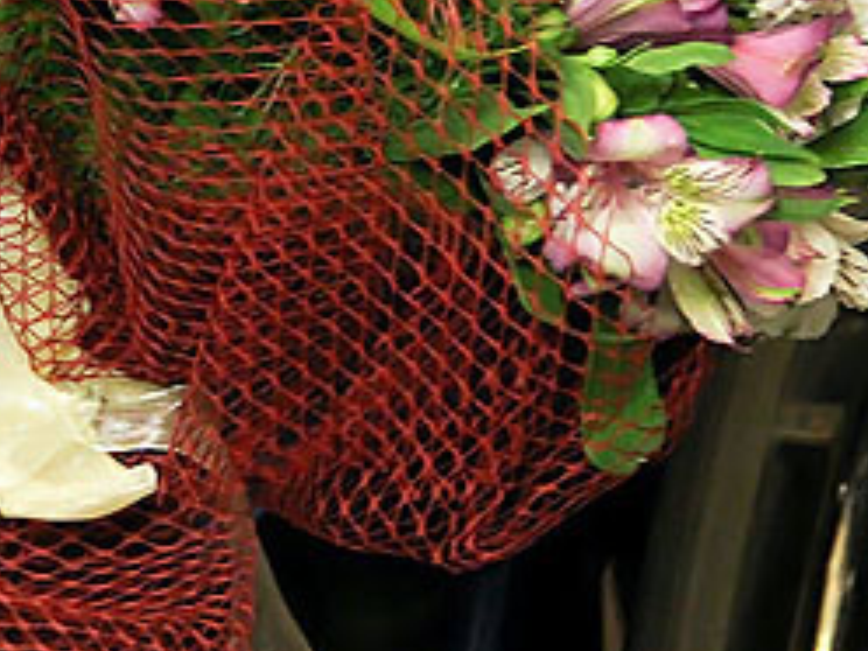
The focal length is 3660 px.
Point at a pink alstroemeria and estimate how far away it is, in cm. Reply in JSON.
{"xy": [635, 201], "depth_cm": 84.9}
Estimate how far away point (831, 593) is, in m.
1.133
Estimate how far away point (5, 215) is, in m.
0.925
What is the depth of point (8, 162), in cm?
92.6
